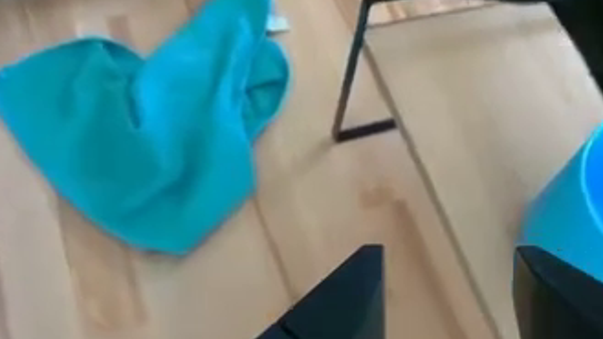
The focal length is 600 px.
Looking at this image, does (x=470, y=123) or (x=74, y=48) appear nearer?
(x=470, y=123)

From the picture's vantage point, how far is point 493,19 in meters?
0.422

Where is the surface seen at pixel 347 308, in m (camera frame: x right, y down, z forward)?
(0.006, 0.018, 0.078)

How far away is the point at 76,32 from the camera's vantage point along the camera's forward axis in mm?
569

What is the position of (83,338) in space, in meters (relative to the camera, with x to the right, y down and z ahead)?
(-0.149, 0.118, 0.451)

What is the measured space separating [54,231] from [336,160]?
0.736 ft

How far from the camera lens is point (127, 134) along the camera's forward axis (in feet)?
1.637

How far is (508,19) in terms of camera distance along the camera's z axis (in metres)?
0.423

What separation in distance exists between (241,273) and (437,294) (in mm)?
157

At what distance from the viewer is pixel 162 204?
485 mm

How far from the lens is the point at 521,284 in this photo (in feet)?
0.326

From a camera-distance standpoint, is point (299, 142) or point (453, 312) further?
point (299, 142)

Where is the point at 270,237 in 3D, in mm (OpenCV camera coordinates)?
(-23, 54, 492)

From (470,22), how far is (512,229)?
161 millimetres

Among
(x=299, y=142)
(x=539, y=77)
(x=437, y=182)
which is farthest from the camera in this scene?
(x=299, y=142)

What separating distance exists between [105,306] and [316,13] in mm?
327

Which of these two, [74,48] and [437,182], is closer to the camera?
[437,182]

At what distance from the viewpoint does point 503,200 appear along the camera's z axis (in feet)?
1.161

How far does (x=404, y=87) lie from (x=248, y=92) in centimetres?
19.1

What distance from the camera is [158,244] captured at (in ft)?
1.553

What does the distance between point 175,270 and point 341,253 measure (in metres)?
0.128

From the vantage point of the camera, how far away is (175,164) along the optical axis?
490 mm

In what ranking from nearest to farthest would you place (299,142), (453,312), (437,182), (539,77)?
(437,182) < (539,77) < (453,312) < (299,142)
